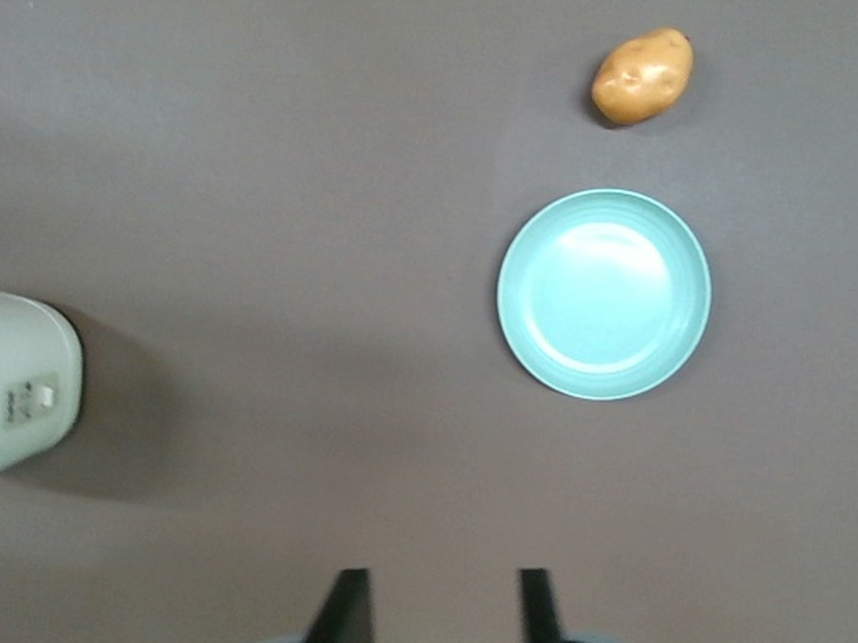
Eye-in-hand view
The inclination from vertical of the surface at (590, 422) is 90 degrees.
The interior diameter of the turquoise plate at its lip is 182 mm.
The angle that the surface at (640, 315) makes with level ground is 2 degrees.
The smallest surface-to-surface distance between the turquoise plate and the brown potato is 57 mm.
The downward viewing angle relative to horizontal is 81 degrees.
